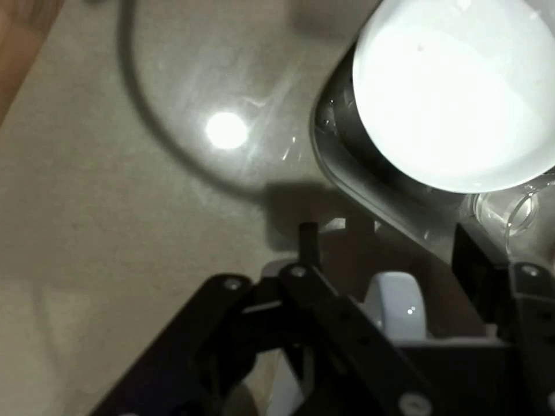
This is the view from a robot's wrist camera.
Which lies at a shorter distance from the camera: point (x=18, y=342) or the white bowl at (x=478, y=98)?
Point (x=18, y=342)
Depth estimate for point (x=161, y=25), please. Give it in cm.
16.2 cm
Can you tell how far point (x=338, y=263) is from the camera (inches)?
7.3 in
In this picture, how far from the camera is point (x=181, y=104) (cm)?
17.0 cm
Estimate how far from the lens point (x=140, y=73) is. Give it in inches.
6.6 in
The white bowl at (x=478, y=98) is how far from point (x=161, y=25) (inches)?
9.2 in
